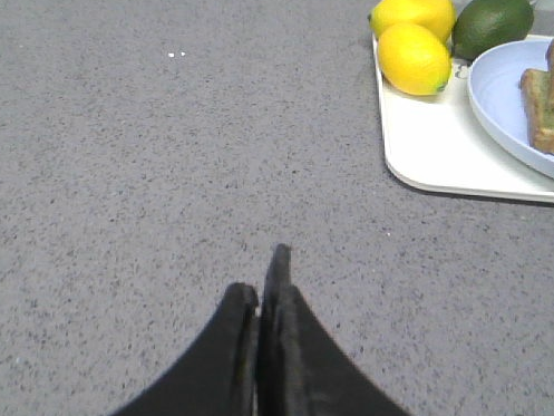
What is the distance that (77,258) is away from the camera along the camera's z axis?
360 millimetres

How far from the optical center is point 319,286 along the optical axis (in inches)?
14.09

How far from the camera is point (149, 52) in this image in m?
0.554

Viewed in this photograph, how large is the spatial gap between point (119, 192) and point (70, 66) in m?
0.190

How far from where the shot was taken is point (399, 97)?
1.711 feet

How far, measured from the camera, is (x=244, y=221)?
1.295ft

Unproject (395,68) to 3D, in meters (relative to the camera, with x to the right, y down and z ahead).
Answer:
(0.110, -0.130, 0.511)

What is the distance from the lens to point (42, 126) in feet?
1.497

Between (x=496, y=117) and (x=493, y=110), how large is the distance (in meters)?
0.011

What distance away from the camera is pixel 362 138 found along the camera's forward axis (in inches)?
18.67

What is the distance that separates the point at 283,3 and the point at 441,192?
1.123ft

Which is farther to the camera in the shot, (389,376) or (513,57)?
(513,57)

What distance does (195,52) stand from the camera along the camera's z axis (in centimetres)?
56.0

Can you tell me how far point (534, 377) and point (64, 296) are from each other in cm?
28.4

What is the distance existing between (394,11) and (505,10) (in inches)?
4.27

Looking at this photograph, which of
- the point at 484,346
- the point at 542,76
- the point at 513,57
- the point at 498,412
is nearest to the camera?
the point at 498,412

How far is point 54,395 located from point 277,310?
236mm

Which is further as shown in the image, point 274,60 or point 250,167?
point 274,60

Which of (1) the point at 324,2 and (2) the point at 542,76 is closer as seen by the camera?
(2) the point at 542,76

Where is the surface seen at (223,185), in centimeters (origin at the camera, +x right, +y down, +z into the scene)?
(-4.1, -1.7, 42.0)

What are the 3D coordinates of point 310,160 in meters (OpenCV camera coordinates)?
(0.028, -0.040, 0.450)

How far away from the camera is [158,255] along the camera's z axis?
0.367 meters

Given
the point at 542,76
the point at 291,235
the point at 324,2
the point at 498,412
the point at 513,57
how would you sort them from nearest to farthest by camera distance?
the point at 498,412
the point at 291,235
the point at 542,76
the point at 513,57
the point at 324,2
